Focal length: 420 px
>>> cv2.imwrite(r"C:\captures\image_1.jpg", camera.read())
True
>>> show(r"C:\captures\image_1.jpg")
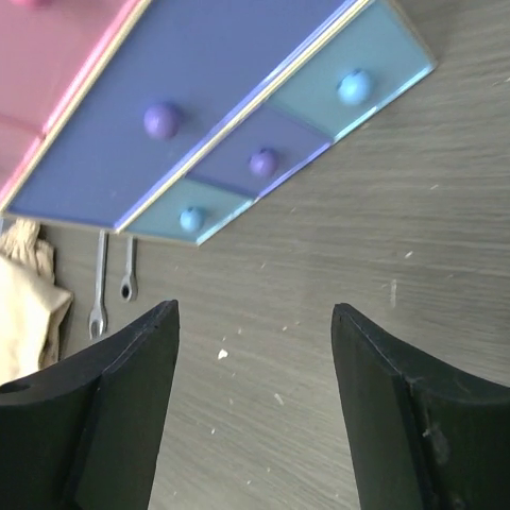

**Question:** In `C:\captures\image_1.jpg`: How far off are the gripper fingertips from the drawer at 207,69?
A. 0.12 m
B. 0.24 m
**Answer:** A. 0.12 m

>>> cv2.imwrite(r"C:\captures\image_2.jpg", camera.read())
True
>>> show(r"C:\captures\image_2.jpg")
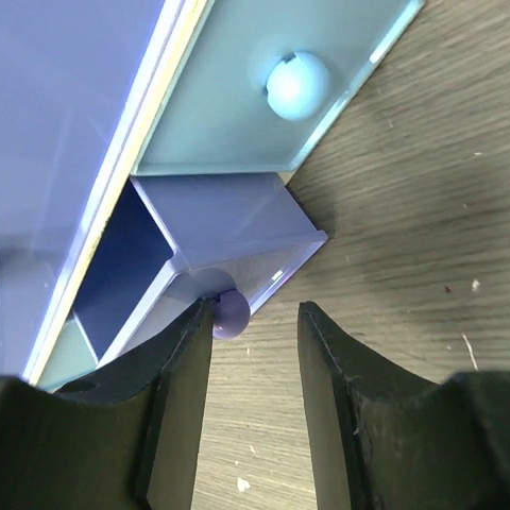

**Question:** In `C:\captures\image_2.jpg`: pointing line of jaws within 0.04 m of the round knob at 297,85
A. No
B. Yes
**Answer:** A. No

